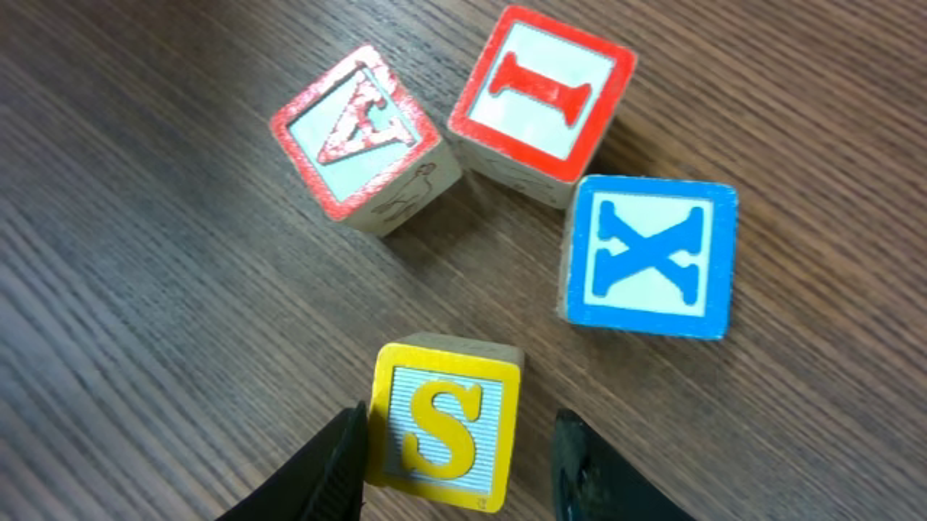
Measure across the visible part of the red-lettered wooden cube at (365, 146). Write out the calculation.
Actual size ~ 2.9 cm
Edge pixels: (311, 188), (419, 105)
Size in pixels = sqrt((419 - 311)**2 + (188 - 105)**2) = 136 px
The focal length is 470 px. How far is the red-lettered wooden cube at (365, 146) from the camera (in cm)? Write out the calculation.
Distance = focal length * actual size / size in pixels = 470 * 2.9 / 136 = 10.0 cm
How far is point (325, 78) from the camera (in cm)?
10.3
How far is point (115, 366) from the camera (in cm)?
14.1
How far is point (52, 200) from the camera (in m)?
0.149
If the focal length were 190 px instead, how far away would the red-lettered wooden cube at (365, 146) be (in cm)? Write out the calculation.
Distance = focal length * actual size / size in pixels = 190 * 2.9 / 136 = 4.1 cm
